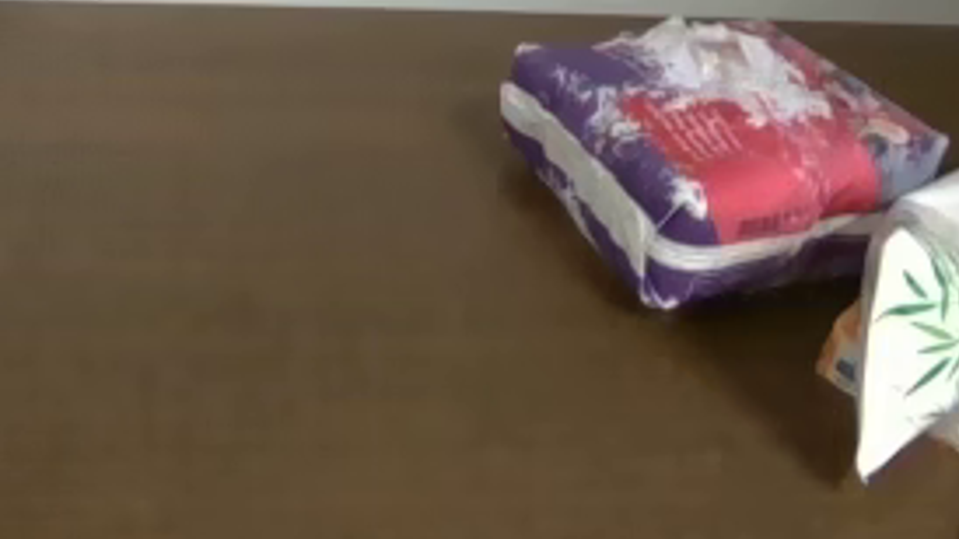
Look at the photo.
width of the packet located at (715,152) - 5.3 in
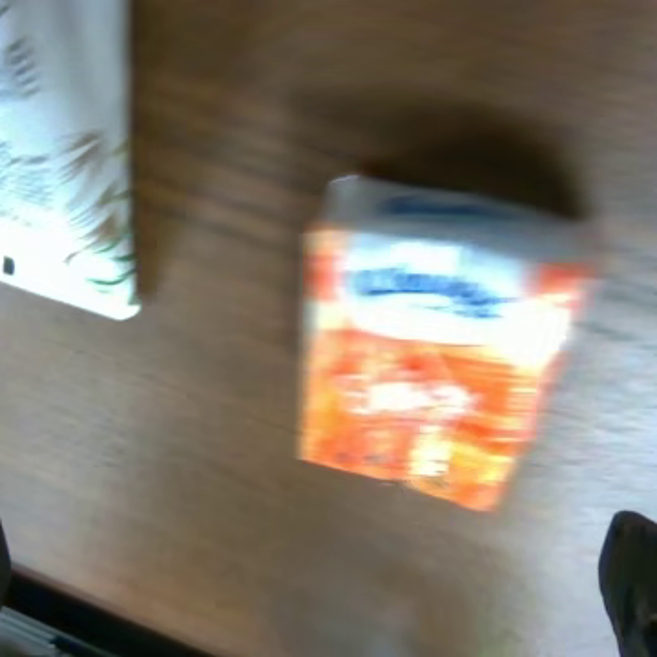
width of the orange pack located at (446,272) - 2.0 in
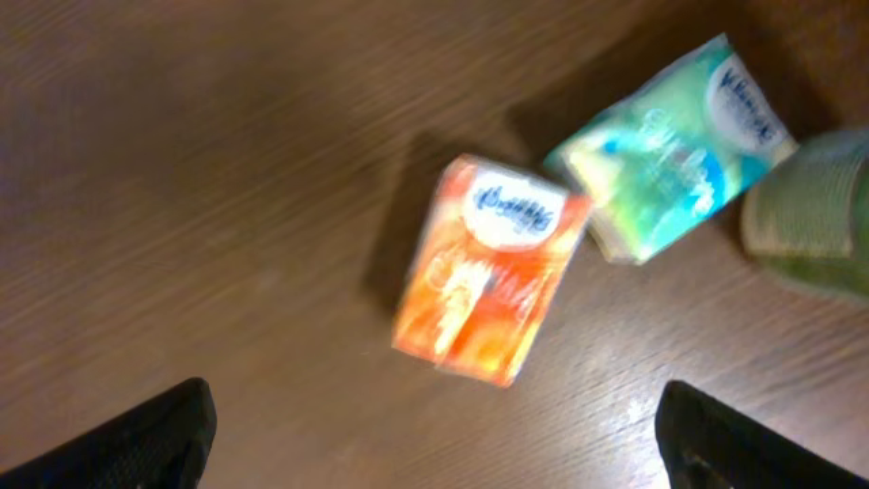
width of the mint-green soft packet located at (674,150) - 2.8 in
